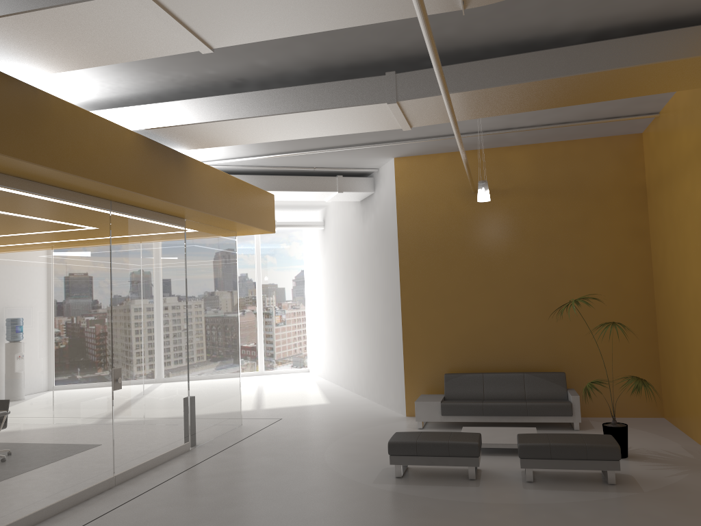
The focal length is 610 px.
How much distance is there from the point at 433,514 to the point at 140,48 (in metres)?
4.80

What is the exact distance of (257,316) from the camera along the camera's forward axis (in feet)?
58.6

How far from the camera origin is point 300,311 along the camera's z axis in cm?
1823

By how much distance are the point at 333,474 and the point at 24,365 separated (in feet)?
11.4

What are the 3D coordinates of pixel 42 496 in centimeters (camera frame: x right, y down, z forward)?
(-297, 225, 586)

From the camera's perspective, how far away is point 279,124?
6.91 meters

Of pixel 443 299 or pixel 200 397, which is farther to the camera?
pixel 443 299

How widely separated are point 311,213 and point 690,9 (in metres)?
11.9

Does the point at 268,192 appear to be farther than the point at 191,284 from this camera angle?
Yes

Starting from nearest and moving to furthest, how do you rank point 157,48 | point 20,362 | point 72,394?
point 157,48 < point 20,362 < point 72,394

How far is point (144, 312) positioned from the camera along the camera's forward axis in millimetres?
7687

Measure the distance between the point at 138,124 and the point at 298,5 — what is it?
132 inches

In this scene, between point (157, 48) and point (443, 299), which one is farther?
point (443, 299)

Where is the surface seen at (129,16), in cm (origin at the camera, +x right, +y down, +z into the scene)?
(-161, -180, 442)

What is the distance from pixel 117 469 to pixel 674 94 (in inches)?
327

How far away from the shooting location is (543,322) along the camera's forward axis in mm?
9931

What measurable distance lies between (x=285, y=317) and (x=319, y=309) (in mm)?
1815

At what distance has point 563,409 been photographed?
345 inches

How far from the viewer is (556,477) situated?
6.56 metres

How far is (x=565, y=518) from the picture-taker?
534 cm

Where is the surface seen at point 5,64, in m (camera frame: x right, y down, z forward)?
(-2.94, -1.69, 5.17)

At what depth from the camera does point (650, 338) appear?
9528 mm

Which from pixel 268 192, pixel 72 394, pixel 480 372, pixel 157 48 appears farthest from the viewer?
pixel 268 192
